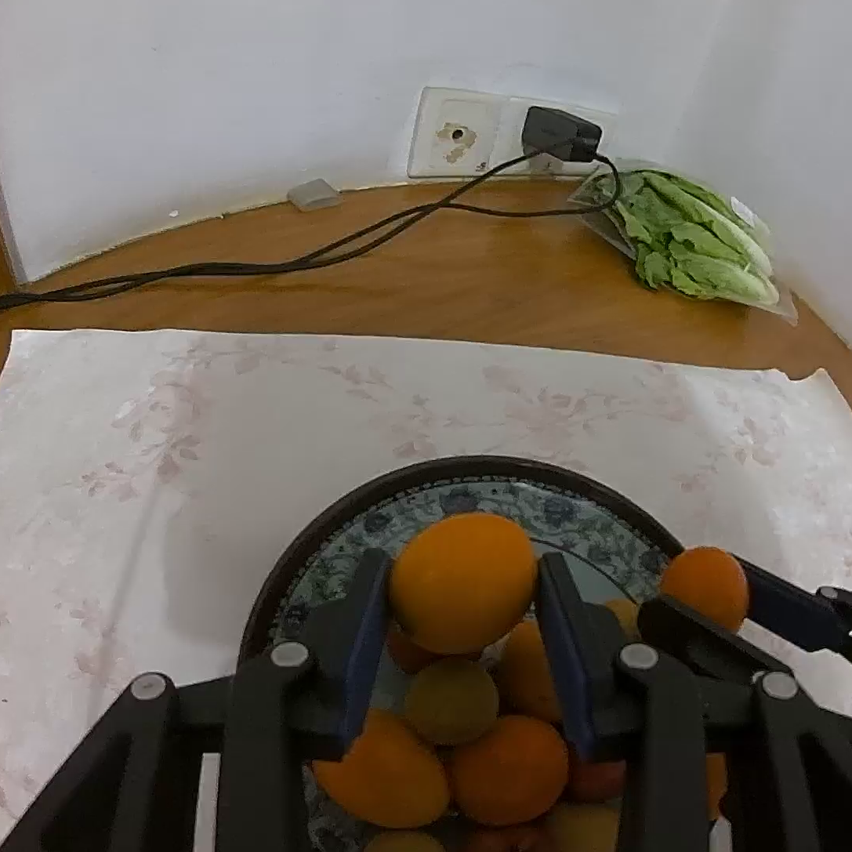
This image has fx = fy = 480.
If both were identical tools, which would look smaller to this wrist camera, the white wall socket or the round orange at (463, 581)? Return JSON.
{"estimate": "the white wall socket"}

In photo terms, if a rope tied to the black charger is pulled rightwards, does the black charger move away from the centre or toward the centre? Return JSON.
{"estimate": "away from the centre"}

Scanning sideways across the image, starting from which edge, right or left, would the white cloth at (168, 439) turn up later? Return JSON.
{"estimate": "right"}

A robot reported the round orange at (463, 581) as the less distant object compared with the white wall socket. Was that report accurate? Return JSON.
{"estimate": "yes"}

